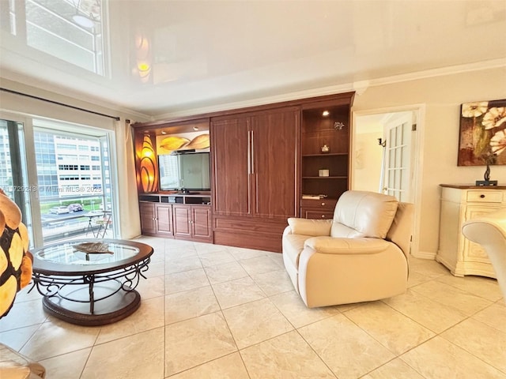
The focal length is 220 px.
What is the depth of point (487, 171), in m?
2.317
